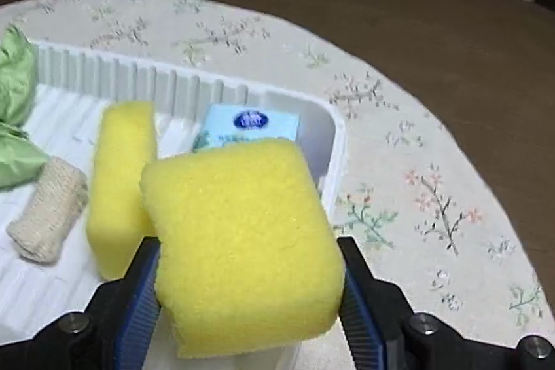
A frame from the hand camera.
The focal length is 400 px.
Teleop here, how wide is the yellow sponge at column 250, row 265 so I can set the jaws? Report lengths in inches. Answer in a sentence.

To grasp the yellow sponge at column 250, row 265, the gripper must open about 1.9 inches.

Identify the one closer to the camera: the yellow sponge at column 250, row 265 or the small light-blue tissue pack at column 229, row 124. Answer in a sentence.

Depth-wise, of the yellow sponge at column 250, row 265 and the small light-blue tissue pack at column 229, row 124, the nearer is the yellow sponge.

